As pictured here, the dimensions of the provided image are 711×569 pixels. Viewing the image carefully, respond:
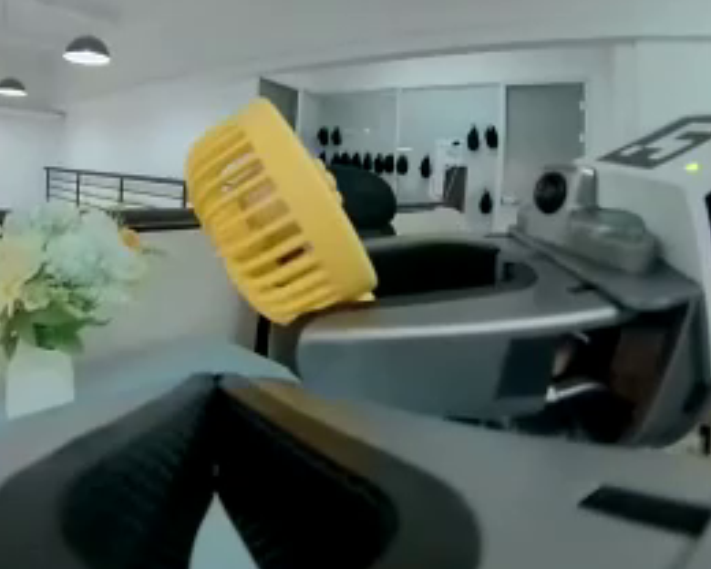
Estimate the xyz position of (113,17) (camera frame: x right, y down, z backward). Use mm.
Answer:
(-2953, -3393, -3876)

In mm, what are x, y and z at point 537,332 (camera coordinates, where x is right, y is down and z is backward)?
(50, 14, -121)

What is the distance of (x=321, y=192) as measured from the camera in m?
0.11

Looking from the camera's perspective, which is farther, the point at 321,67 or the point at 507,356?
the point at 321,67

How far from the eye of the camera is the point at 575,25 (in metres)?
2.56

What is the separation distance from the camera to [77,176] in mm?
4503

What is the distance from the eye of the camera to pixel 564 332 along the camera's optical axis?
121mm

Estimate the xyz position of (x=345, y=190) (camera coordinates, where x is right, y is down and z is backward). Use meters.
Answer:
(-0.019, -0.243, -1.079)

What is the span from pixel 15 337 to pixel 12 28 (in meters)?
6.13

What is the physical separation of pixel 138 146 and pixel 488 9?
13.565 feet

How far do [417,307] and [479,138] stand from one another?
16.250 feet

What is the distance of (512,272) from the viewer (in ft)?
0.56

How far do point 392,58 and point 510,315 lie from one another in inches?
141.44

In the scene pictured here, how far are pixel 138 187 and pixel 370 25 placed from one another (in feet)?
10.90

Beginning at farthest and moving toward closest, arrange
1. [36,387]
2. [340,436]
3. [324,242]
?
[36,387] → [324,242] → [340,436]

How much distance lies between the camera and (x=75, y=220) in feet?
0.91

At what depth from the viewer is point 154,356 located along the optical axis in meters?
0.73

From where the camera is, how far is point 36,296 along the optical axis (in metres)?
0.25

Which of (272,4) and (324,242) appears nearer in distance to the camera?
(324,242)

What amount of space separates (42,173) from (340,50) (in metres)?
4.52

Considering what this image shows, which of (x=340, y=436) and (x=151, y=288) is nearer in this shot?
(x=340, y=436)

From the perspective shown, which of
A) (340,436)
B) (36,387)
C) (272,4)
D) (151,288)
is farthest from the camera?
(272,4)

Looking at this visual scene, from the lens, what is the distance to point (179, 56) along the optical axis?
12.637ft
